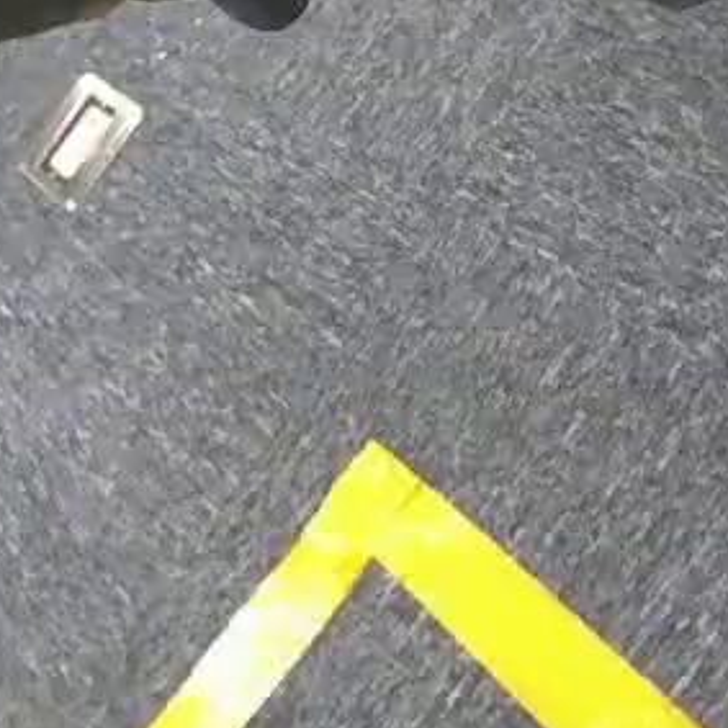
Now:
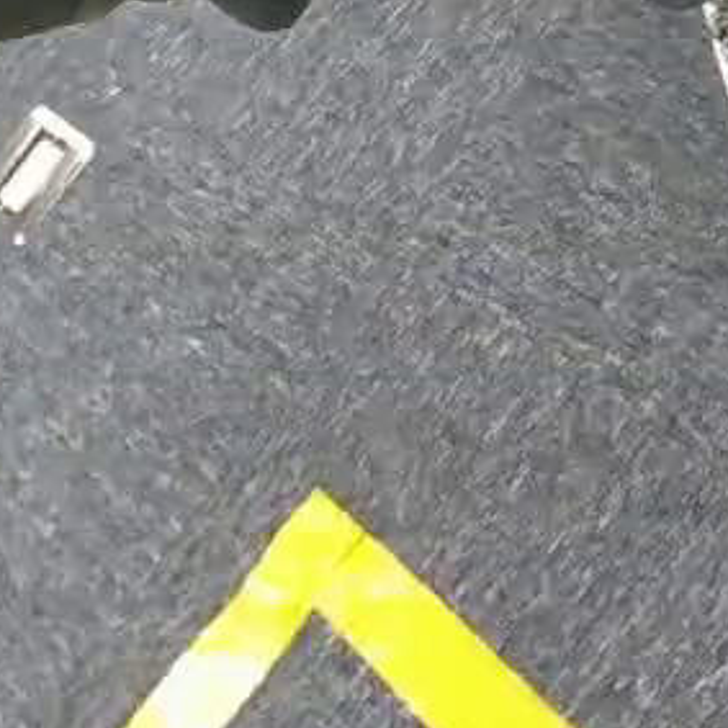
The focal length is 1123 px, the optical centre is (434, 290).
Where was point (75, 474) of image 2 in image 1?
[133, 433]
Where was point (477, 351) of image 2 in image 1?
[530, 299]
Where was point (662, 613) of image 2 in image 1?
[723, 553]
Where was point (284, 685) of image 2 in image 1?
[344, 632]
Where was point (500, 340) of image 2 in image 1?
[553, 288]
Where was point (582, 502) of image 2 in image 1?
[639, 446]
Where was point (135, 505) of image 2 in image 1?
[192, 461]
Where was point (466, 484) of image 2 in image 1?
[522, 431]
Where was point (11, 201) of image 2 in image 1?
[62, 168]
